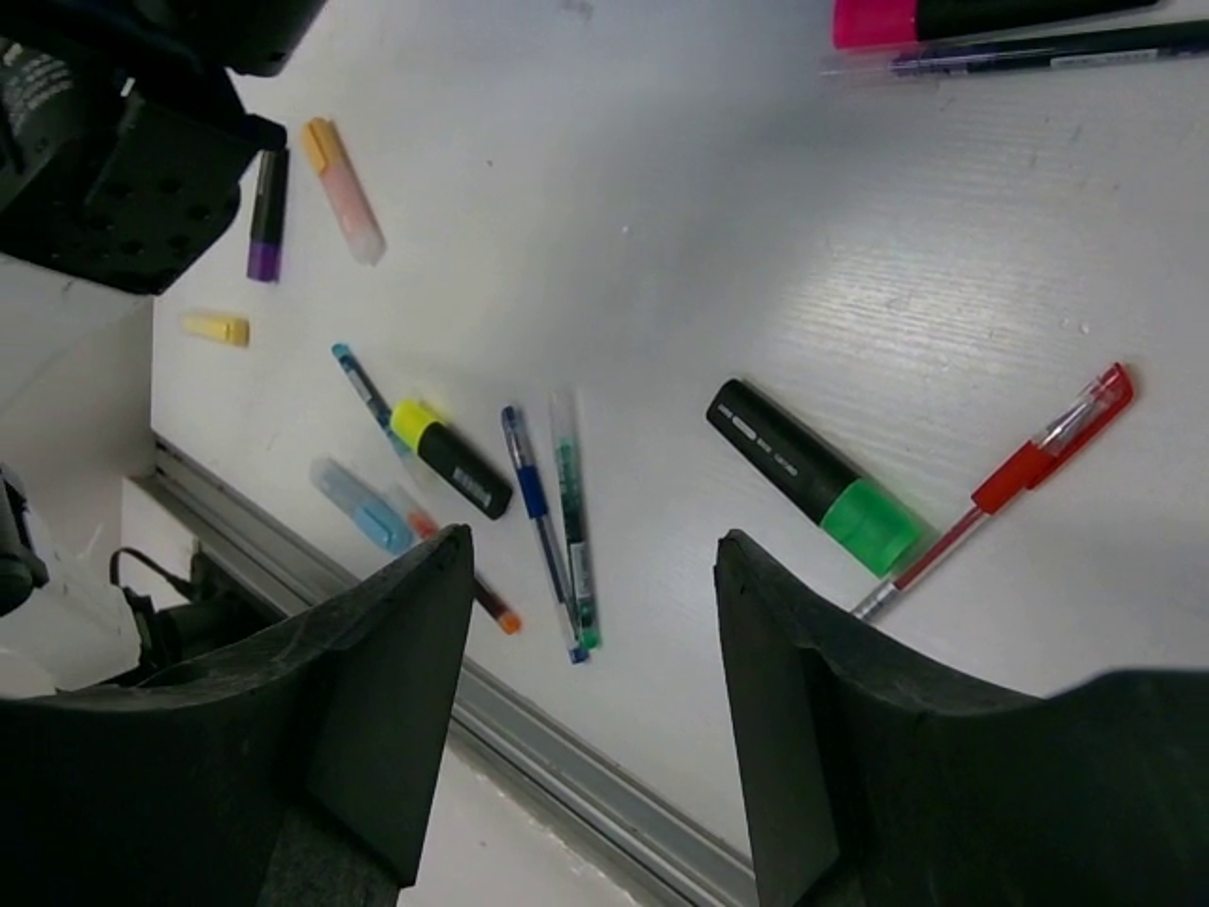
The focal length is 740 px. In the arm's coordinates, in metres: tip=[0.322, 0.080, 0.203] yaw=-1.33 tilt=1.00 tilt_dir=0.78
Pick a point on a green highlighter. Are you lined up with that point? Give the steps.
Green highlighter: at (841, 501)
Spot straight below the gripper: (906, 473)
Gap right in the image ~ -0.020 m
Gap up in the image ~ -0.011 m
Image right, in the arm's axes = (cos(yaw), sin(yaw)) = (cos(-1.33), sin(-1.33)) = (0.238, -0.971)
Image up, in the arm's axes = (-sin(yaw), cos(yaw)) = (0.971, 0.238)
Move = gap right * image right + gap up * image up = -0.020 * (0.238, -0.971) + (-0.011) * (0.971, 0.238) = (-0.015, 0.017) m
Goal = tip + move = (0.322, 0.080) + (-0.015, 0.017) = (0.307, 0.097) m
Distance to move = sqrt((-0.015)**2 + 0.017**2) = 0.023 m
Lined up (within 0.02 m)? 0.023 >= 0.02, so no
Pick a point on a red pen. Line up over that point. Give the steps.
Red pen: at (1102, 401)
Spot straight below the gripper: (906, 473)
Gap right in the image ~ 0.067 m
Gap up in the image ~ 0.029 m
Image right, in the arm's axes = (cos(yaw), sin(yaw)) = (cos(-1.33), sin(-1.33)) = (0.238, -0.971)
Image up, in the arm's axes = (-sin(yaw), cos(yaw)) = (0.971, 0.238)
Move = gap right * image right + gap up * image up = 0.067 * (0.238, -0.971) + 0.029 * (0.971, 0.238) = (0.044, -0.058) m
Goal = tip + move = (0.322, 0.080) + (0.044, -0.058) = (0.366, 0.022) m
Distance to move = sqrt(0.044**2 + (-0.058)**2) = 0.073 m
Lined up already (within 0.02 m)? 0.073 >= 0.02, so no
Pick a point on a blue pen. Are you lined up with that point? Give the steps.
Blue pen: at (514, 424)
Spot straight below the gripper: (906, 473)
Gap right in the image ~ -0.221 m
Gap up in the image ~ 0.014 m
Image right, in the arm's axes = (cos(yaw), sin(yaw)) = (cos(-1.33), sin(-1.33)) = (0.238, -0.971)
Image up, in the arm's axes = (-sin(yaw), cos(yaw)) = (0.971, 0.238)
Move = gap right * image right + gap up * image up = -0.221 * (0.238, -0.971) + 0.014 * (0.971, 0.238) = (-0.039, 0.218) m
Goal = tip + move = (0.322, 0.080) + (-0.039, 0.218) = (0.283, 0.298) m
Distance to move = sqrt((-0.039)**2 + 0.218**2) = 0.221 m
Lined up (within 0.02 m)? 0.221 >= 0.02, so no
